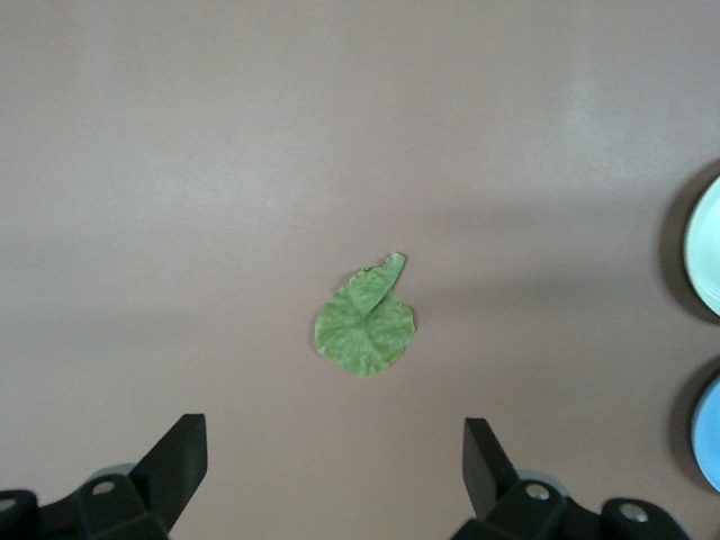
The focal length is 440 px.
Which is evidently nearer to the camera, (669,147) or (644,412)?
(669,147)

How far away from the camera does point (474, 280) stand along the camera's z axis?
1.592 ft

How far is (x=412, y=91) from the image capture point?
1.488 feet

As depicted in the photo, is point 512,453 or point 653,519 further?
point 512,453

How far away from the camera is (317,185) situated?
47.0 cm

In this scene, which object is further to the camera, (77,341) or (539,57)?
(77,341)

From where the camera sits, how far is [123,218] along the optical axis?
0.478 metres

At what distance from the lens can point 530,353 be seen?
0.498 meters

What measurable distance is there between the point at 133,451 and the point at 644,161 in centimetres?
67.3

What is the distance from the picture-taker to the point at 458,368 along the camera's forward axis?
0.502 m

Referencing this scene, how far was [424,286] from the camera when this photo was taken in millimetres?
487

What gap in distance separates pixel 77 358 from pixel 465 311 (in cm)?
45.3

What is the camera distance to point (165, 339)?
50.0cm

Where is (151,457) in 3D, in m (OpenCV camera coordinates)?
(-0.059, 0.051, 0.121)

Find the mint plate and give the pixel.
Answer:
(709, 248)

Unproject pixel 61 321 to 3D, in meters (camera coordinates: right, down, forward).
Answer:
(-0.348, 0.053, 0.497)

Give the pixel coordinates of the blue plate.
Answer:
(709, 433)

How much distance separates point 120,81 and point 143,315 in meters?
0.253

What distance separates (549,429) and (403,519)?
0.209 m

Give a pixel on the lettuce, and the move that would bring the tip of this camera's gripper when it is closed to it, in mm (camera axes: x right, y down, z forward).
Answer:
(366, 332), offset (13, 3, 327)
